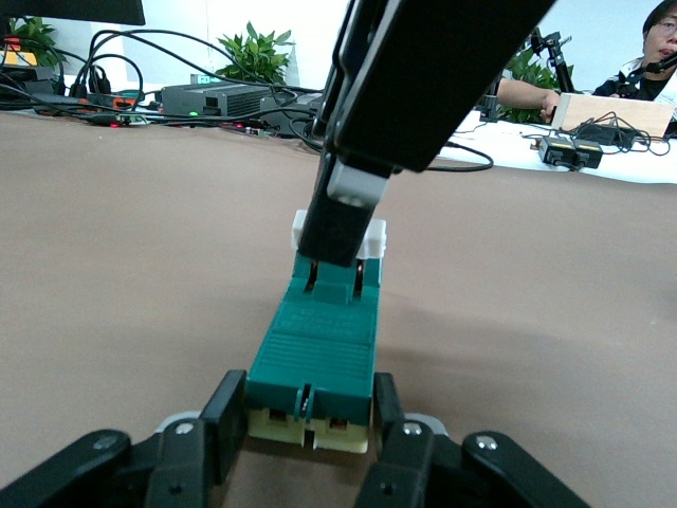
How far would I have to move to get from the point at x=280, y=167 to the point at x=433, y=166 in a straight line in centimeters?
20.0
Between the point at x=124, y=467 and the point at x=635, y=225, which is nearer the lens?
point at x=124, y=467
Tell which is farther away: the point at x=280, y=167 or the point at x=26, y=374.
point at x=280, y=167
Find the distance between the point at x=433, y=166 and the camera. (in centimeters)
54.0
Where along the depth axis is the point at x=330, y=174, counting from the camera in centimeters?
14.8
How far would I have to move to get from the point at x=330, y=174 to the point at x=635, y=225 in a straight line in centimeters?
39.5
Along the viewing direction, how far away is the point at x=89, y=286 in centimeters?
23.5
